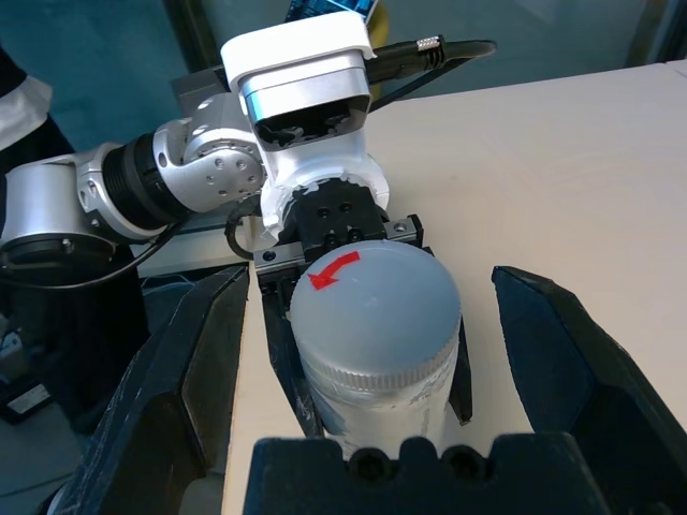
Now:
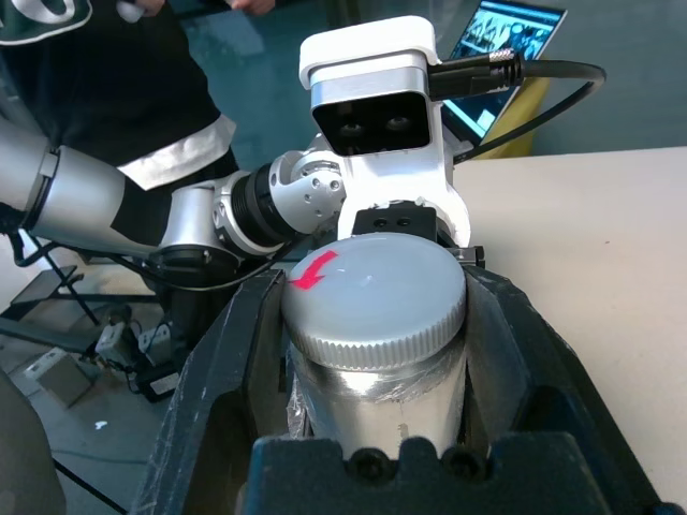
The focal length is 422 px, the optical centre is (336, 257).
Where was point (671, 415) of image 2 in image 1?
hidden
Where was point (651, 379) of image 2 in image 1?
hidden
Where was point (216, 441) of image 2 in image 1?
on the gripper
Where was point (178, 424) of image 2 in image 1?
on the gripper
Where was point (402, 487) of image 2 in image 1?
on the gripper
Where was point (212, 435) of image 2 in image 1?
on the gripper
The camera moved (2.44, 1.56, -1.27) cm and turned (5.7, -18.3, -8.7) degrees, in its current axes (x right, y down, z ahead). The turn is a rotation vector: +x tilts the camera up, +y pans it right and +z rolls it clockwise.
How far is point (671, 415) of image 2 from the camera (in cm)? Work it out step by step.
Same point in image 1: hidden, so can't triangulate
Estimated depth: about 27.6 cm
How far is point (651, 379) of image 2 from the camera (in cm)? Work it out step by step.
Same point in image 1: hidden, so can't triangulate
Estimated depth: about 29.9 cm
